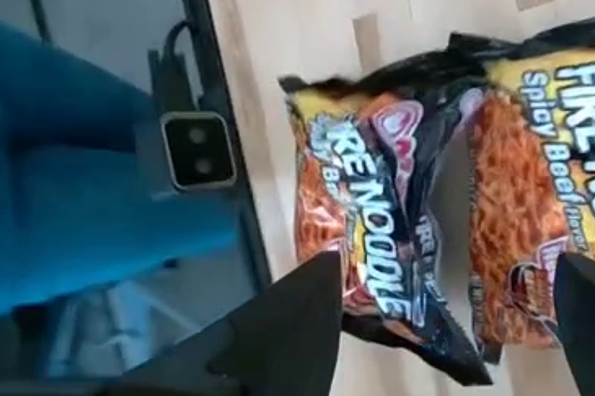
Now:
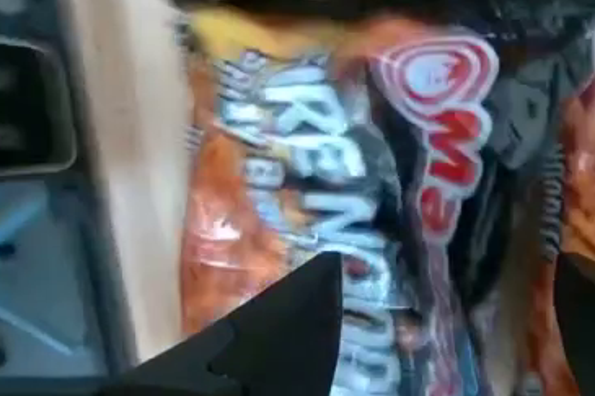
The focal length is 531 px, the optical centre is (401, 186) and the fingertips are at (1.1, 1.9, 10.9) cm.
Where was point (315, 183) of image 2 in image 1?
[354, 178]
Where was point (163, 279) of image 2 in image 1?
[286, 237]
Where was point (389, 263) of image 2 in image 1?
[392, 215]
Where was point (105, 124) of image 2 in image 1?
[251, 155]
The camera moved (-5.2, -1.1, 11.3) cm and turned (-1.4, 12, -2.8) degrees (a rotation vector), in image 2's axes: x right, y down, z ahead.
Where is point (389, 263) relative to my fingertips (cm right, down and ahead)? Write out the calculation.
Same point in image 1: (392, 215)
Lens distortion: small
Corrected for the turn = (392, 215) rotated by (1.4, -12, 2.8) degrees = (278, 199)
Disparity in x = 278 - 389 = -111 px
Pixels from centre = 278 - 401 = -123 px
Depth = (focal length · move right - pixels from centre · move ahead) / disparity = (531 · (-5.2) - (-123) · 11.3) / (-111) = (-2761.2 - (-1389.9)) / (-111) = -1371.3 / (-111) = 12.4 cm
Right of the camera = (x - centre x) · depth / focal length = (389 - 401) · 12.4 / 531 = -0.3 cm
Down from the camera = (y - centre y) · depth / focal length = (263 - 186) · 12.4 / 531 = 1.8 cm
From the fingertips = (right, down, depth) - fingertips = (-0.3, 1.8, 12.4) - (1.1, 1.9, 10.9) = (-1.4, -0.1, 1.5) cm
Would closing now pinch that exact spot? maybe
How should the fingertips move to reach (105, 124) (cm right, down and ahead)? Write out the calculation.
Same point in image 1: (251, 155)
Lens distortion: small, but the point shifts too little to triangulate reliably
Depth by eye ≈ 18.3 cm
Right of the camera = (x - centre x) · depth / focal length = (105 - 401) · 18.3 / 531 = -10.2 cm
Down from the camera = (y - centre y) · depth / focal length = (124 - 186) · 18.3 / 531 = -2.1 cm
From the fingertips = (right, down, depth) - fingertips = (-10.2, -2.1, 18.3) - (1.1, 1.9, 10.9) = (-11.3, -4.0, 7.4) cm
Would closing now pinch that exact spot? no
